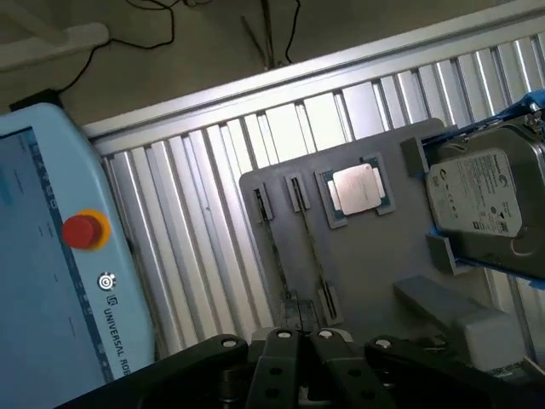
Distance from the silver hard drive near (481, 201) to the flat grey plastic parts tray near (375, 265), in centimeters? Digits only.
11.8
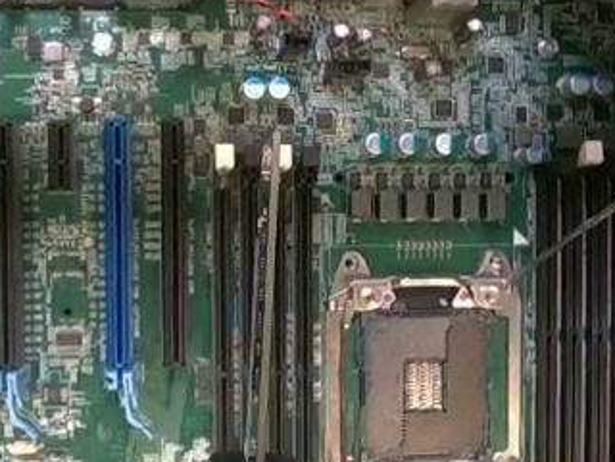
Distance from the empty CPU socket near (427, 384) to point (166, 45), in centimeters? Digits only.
16.2
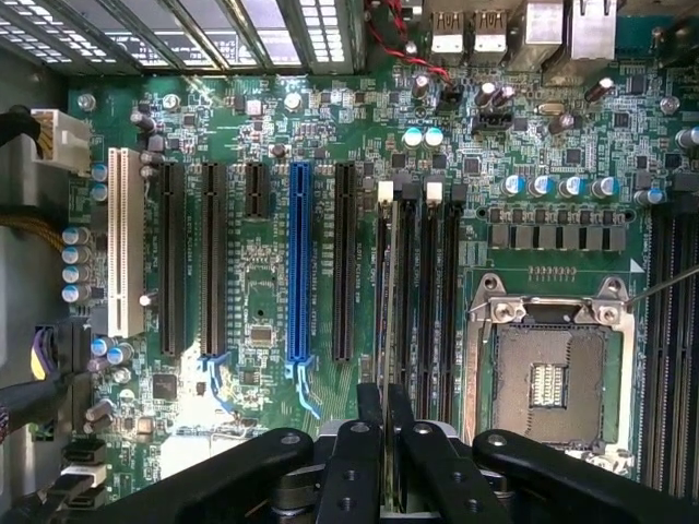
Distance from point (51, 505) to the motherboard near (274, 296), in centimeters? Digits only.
13.3
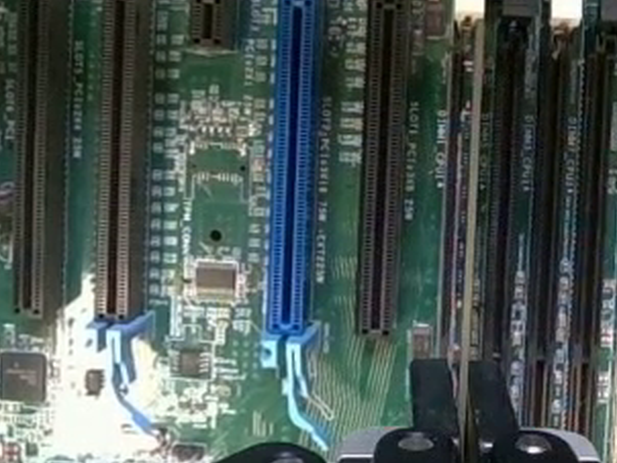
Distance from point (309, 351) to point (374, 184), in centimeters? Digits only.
4.3
